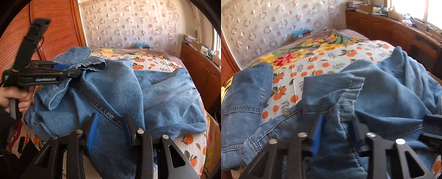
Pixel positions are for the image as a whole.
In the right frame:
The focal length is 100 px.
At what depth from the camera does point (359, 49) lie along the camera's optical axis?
0.324 m

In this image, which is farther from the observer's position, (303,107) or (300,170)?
(303,107)

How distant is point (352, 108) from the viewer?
10.9cm

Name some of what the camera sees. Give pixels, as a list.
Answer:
- folded jeans (244,96)

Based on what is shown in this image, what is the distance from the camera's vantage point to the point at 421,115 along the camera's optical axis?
120 millimetres

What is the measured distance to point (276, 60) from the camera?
2.845ft

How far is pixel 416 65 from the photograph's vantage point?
21.2 centimetres

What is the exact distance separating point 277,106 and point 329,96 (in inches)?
6.01

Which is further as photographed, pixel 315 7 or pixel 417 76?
pixel 315 7

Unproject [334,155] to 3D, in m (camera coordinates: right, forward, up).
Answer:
(0.003, 0.090, -0.069)

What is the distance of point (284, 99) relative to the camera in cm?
21.8

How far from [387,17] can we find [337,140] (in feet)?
5.770

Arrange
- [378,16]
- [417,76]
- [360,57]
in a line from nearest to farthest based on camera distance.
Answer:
1. [417,76]
2. [360,57]
3. [378,16]

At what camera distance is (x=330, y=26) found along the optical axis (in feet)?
5.679

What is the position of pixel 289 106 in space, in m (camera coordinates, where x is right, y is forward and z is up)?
(-0.091, 0.205, -0.036)

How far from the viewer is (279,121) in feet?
0.422

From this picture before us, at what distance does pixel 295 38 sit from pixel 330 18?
0.789m

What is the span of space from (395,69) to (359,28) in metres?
1.746
